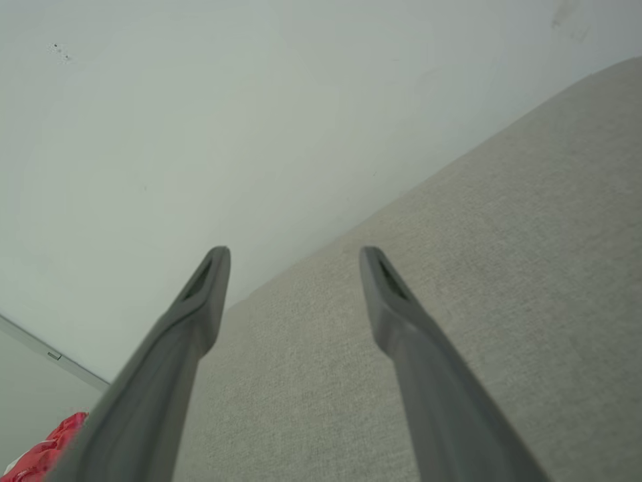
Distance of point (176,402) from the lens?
0.067 m.
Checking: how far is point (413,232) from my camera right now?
0.365 m.
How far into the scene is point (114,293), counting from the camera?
0.793 m.
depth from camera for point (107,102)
0.565 m.
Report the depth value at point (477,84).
0.559 m.
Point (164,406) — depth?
0.063 m.
